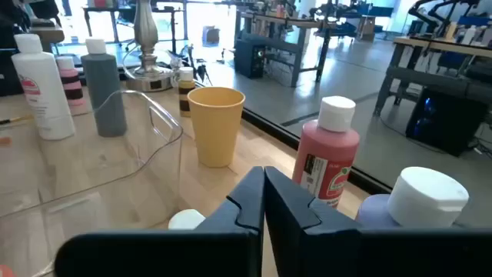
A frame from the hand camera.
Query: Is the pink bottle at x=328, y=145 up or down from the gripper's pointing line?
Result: down
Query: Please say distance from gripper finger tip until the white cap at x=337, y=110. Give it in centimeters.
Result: 11.5 cm
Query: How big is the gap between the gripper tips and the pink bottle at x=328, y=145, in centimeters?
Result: 11.1 cm
